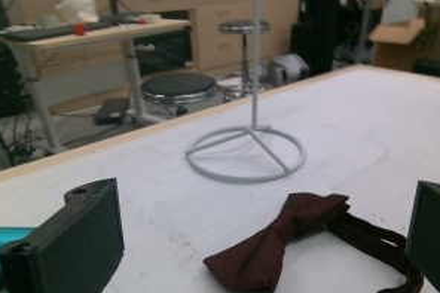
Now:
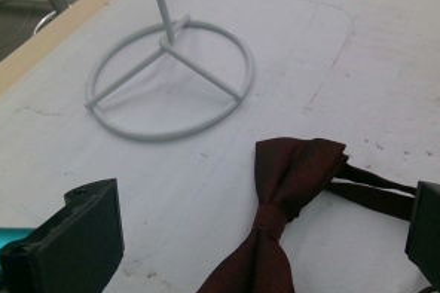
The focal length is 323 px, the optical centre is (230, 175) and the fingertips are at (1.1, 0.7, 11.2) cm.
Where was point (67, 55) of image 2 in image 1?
[185, 129]
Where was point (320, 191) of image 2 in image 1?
[324, 226]
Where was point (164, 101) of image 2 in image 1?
[235, 163]
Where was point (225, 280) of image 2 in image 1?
[236, 250]
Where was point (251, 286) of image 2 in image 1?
[253, 256]
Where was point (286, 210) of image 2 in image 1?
[294, 224]
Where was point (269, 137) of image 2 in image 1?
[299, 191]
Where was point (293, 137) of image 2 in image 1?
[315, 194]
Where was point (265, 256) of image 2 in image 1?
[270, 239]
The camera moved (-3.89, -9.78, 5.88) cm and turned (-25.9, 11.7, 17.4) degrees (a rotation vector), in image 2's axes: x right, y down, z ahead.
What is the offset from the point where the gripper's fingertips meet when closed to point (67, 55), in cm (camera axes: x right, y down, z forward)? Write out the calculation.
In image 1: (185, 129)
Lens distortion: small
With the camera's turn undone = (185, 129) rotated by (25.9, -11.7, -17.4) degrees = (58, -16)
Parallax in y = -16 - 55 = -71 px
Pixels from centre = -16 - 175 = -191 px
Depth = (focal length × move down - pixels from centre × move ahead) / parallax = (323 × (-9.78) - (-191) × 5.88) / (-71) = (-3158.94 - (-1123.08)) / (-71) = -2035.86 / (-71) = 28.7 cm
Right of the camera ≈ -14.6 cm
Down from the camera ≈ -10.8 cm
From the fingertips = (right, down, depth) - fingertips = (-14.6, -10.8, 28.7) - (1.1, 0.7, 11.2) = (-15.7, -11.5, 17.5) cm
Between the fingers? no
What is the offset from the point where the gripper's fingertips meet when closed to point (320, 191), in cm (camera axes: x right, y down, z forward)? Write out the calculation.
In image 1: (324, 226)
Lens distortion: small
With the camera's turn undone = (324, 226) rotated by (25.9, -11.7, -17.4) degrees = (247, 58)
Parallax in y = 58 - 191 = -133 px
Pixels from centre = 58 - 175 = -117 px
Depth = (focal length × move down - pixels from centre × move ahead) / parallax = (323 × (-9.78) - (-117) × 5.88) / (-133) = (-3158.94 - (-687.96)) / (-133) = -2470.98 / (-133) = 18.6 cm
Right of the camera = (x - centre x) × depth / focal length = (320 - 230) × 18.6 / 323 = 5.2 cm
Down from the camera = (y - centre y) × depth / focal length = (191 - 175) × 18.6 / 323 = 0.9 cm
From the fingertips = (right, down, depth) - fingertips = (5.2, 0.9, 18.6) - (1.1, 0.7, 11.2) = (4.1, 0.2, 7.4) cm
Between the fingers? no
